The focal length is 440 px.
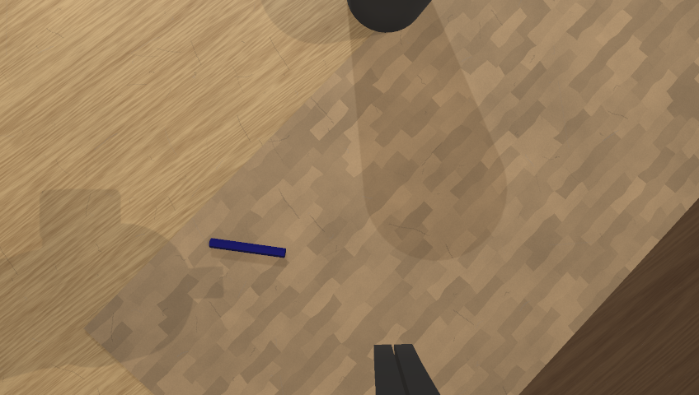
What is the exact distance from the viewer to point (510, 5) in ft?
1.07

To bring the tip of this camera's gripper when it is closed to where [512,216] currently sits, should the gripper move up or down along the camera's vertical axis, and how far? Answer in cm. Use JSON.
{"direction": "up", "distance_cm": 2.7}

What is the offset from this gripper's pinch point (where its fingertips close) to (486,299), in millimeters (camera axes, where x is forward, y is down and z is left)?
(207, 35, -90)

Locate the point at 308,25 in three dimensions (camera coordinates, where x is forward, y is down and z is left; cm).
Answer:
(32.3, -12.8, 3.0)

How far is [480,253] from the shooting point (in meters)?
0.32

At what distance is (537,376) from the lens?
44.83 inches

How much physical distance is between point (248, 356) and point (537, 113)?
279 millimetres

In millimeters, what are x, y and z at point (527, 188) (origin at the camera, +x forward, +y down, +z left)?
(326, -7, -134)

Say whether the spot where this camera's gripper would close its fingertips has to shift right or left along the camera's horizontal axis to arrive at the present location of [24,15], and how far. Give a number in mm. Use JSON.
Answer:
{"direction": "left", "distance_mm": 246}

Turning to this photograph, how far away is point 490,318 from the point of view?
323 mm

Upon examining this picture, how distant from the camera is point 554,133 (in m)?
0.33

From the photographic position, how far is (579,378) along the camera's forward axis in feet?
3.75

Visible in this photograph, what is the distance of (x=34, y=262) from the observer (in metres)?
0.31

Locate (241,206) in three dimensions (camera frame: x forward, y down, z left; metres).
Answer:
(0.316, 0.007, 0.078)

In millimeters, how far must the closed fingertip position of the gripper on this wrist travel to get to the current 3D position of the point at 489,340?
235

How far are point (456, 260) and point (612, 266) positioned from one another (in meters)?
0.12

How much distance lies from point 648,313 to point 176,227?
127.5 cm

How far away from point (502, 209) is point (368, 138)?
0.11m

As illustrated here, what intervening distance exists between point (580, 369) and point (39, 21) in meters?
1.31

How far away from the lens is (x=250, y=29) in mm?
321

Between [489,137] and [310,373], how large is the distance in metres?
0.22

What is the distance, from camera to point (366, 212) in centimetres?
32.0
